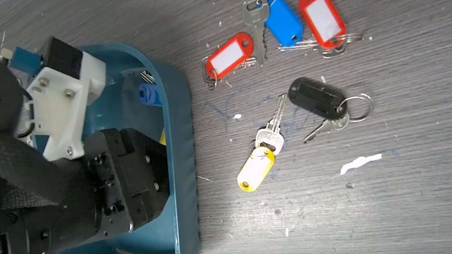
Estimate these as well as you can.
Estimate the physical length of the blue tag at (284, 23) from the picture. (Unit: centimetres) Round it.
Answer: 4 centimetres.
